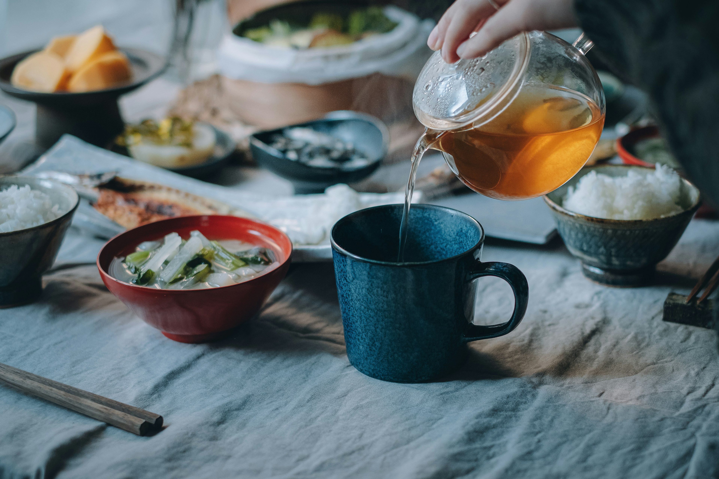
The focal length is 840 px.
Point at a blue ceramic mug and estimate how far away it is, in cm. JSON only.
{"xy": [414, 291], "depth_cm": 47.0}
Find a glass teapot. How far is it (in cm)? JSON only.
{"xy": [513, 115], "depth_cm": 47.4}
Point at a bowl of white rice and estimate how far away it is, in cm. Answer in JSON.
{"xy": [623, 220], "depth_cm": 56.0}
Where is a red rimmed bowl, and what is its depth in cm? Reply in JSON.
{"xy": [198, 303], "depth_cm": 51.2}
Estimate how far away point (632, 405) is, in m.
0.485
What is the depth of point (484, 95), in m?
0.458
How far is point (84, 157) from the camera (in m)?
0.758
